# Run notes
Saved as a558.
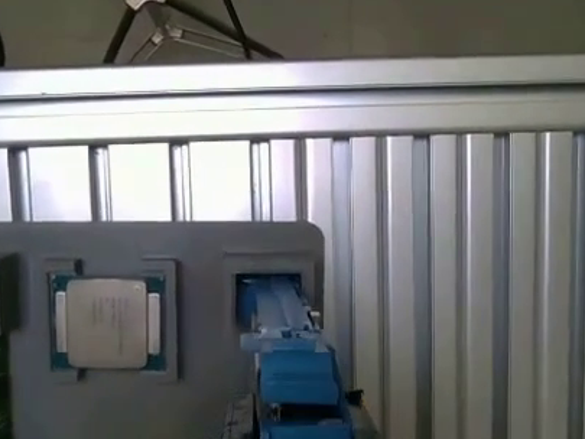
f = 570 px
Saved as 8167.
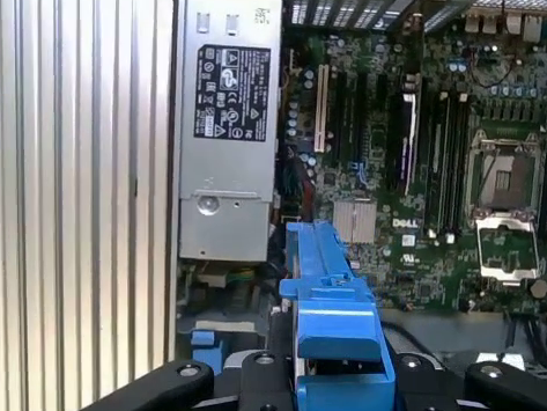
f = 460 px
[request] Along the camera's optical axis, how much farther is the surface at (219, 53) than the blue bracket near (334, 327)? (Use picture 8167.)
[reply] 207 mm more distance.
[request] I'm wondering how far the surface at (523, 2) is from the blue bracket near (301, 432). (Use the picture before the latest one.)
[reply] Roughly 1203 mm in a straight line.
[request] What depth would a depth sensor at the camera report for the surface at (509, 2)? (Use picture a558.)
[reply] It's about 1142 mm away.
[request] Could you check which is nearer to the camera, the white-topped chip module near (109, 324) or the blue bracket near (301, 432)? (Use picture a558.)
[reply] It's the blue bracket.
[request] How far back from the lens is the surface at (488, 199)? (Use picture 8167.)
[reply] Its depth is about 476 mm.
